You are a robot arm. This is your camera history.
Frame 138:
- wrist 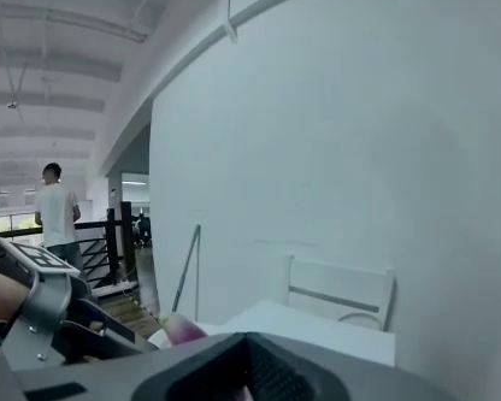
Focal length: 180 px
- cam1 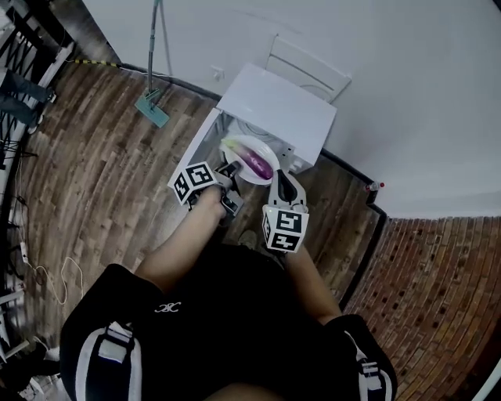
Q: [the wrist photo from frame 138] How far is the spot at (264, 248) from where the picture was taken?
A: around 71.2 centimetres
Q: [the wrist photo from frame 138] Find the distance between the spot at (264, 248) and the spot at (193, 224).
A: around 51.5 centimetres
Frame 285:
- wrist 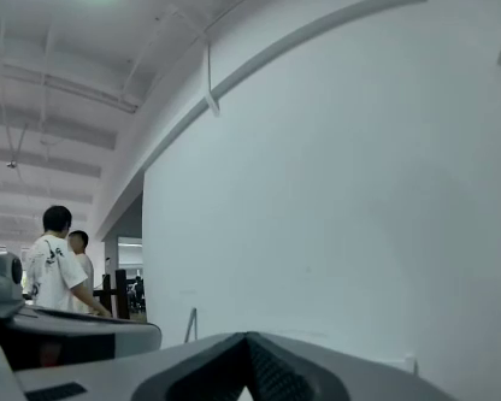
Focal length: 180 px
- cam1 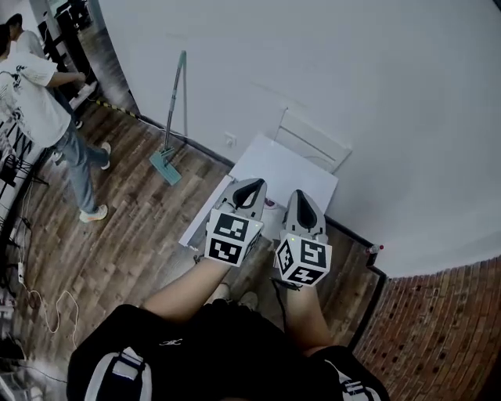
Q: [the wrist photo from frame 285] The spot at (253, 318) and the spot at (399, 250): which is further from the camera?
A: the spot at (253, 318)
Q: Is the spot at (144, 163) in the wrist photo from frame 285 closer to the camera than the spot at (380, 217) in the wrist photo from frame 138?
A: no
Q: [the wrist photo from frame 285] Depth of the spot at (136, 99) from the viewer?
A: around 213.7 centimetres
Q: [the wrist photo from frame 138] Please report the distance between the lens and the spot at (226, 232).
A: around 85.7 centimetres
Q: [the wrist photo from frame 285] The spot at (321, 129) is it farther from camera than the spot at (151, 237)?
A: no
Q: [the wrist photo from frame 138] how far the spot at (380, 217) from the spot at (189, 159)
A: around 101.7 centimetres
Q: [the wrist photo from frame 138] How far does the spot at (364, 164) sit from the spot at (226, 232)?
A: around 63.2 centimetres
